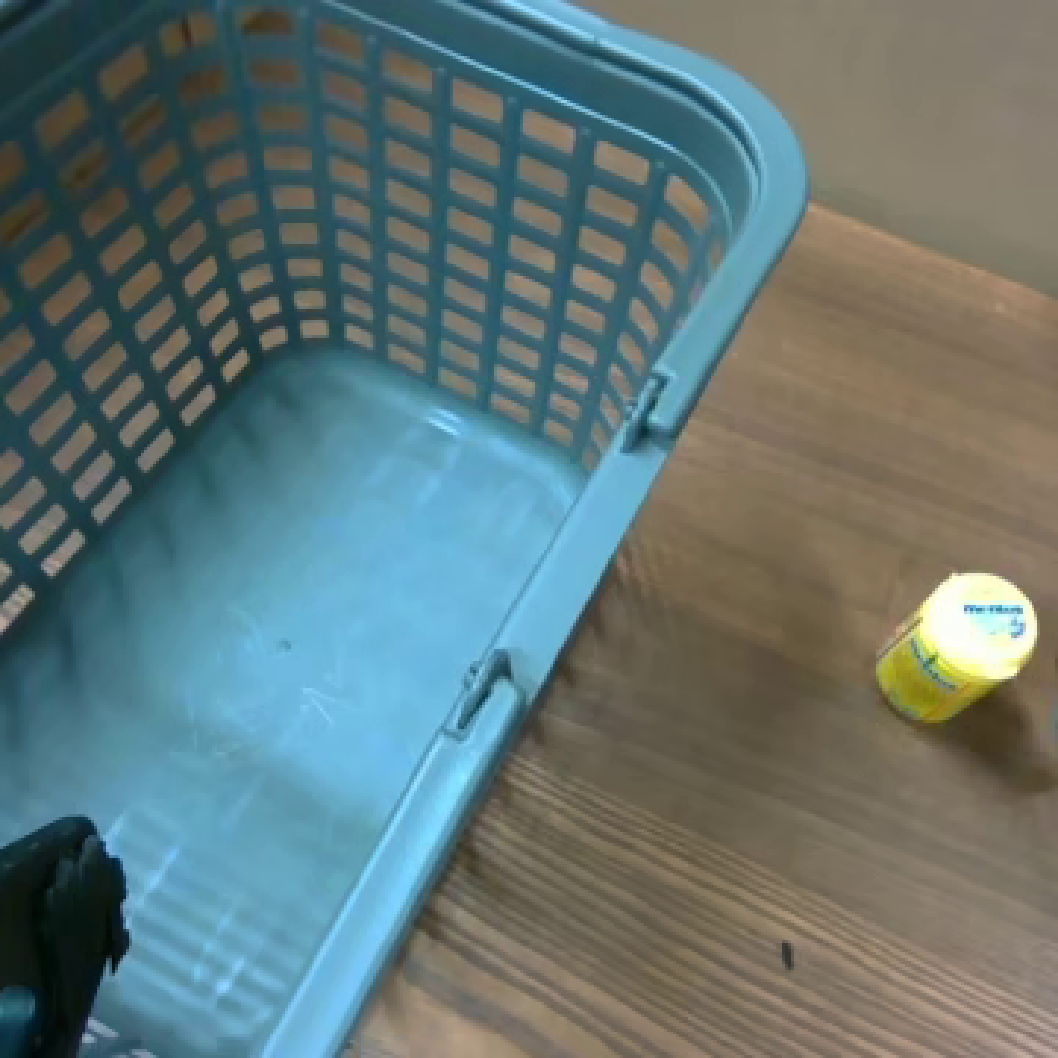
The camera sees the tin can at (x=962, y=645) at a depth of 0.478m.
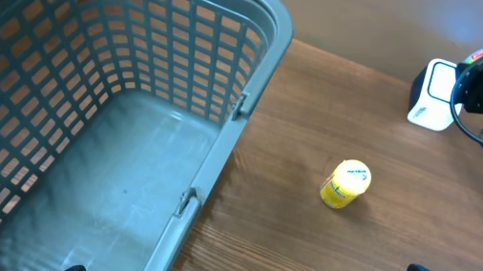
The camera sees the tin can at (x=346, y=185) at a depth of 0.483m.
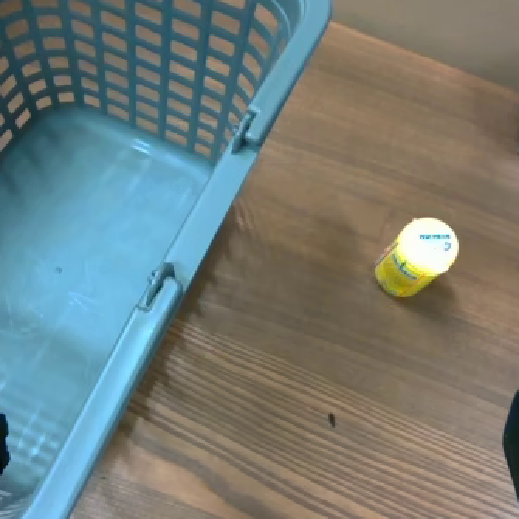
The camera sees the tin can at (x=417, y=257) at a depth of 0.481m.
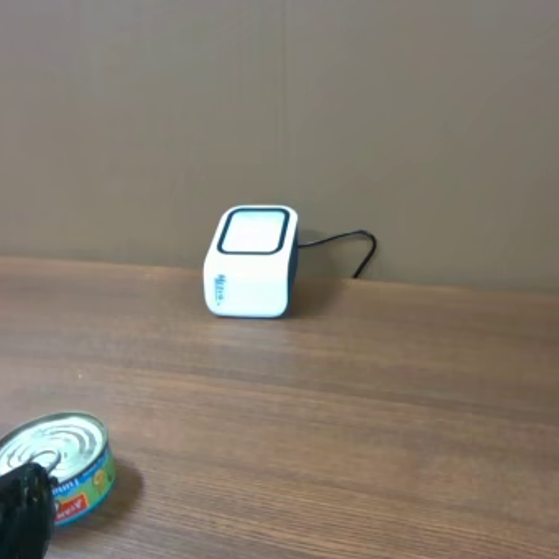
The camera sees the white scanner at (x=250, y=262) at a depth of 0.547m.
